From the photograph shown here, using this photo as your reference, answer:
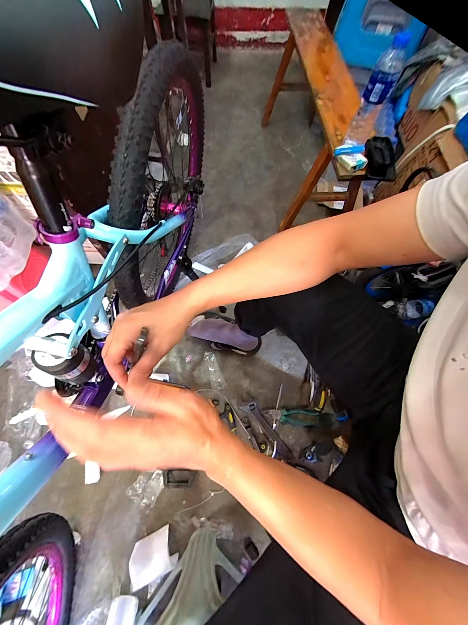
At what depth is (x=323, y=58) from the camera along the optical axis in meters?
0.95

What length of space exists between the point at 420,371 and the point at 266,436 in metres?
0.57

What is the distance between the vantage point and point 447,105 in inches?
30.91

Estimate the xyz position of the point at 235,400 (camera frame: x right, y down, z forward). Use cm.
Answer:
(0.5, 29.8, 79.5)

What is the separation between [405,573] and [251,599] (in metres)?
0.33

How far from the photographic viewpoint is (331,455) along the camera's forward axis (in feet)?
2.44

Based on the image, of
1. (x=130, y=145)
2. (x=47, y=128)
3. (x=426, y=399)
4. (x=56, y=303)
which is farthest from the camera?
(x=130, y=145)

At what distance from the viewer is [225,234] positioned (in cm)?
111.2

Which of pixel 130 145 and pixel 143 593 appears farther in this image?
pixel 143 593

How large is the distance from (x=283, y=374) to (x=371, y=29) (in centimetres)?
152.8

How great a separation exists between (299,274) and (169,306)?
0.19 m

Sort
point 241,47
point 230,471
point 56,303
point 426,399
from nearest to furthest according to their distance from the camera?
point 230,471, point 56,303, point 426,399, point 241,47

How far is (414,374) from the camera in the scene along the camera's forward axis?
31.0 cm

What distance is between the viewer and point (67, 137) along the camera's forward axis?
0.679 ft

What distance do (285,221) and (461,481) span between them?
968 mm

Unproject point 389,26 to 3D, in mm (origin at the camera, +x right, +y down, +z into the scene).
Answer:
(659, -1214, 1001)

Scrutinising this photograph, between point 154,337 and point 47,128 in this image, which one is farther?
point 154,337

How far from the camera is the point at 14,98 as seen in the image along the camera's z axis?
15.5 centimetres

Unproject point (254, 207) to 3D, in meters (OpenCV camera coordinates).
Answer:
(0.099, -0.500, 1.122)

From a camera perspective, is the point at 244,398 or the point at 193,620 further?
the point at 244,398

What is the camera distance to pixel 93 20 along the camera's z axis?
15.9cm

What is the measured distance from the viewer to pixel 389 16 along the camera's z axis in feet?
3.20

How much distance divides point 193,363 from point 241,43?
7.078 ft
